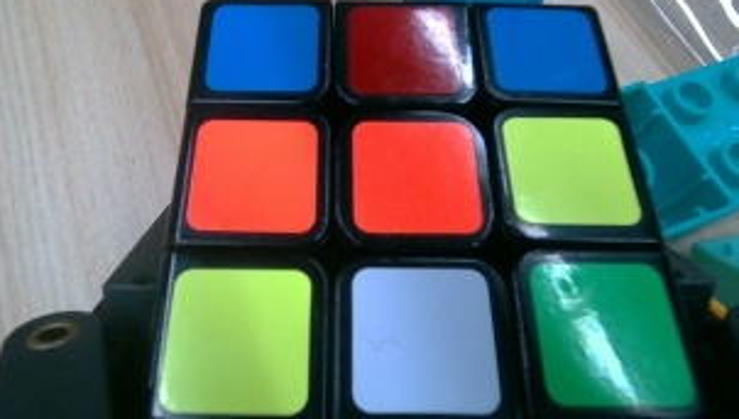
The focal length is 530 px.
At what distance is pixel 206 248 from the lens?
6.7cm

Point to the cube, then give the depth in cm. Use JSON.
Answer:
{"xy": [424, 214], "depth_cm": 7.0}

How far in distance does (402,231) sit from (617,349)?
1.11 inches

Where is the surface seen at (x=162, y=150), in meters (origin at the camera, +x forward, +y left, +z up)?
(0.125, 0.050, 0.014)

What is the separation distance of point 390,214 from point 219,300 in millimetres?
24

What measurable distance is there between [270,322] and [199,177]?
0.022 metres

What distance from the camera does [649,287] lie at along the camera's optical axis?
0.067m

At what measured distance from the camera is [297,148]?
0.074 m

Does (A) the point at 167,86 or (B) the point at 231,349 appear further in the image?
(A) the point at 167,86

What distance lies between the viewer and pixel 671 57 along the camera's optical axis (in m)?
0.151

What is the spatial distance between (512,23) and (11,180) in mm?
114

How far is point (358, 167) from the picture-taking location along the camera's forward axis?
0.237 ft

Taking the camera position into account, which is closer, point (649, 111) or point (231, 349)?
point (231, 349)

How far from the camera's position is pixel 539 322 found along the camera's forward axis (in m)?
0.065

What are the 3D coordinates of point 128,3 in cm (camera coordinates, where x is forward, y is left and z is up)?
(14.2, 6.7, 5.7)

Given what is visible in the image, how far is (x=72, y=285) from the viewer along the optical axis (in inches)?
4.38

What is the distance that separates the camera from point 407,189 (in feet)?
0.233

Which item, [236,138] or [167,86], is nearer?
[236,138]
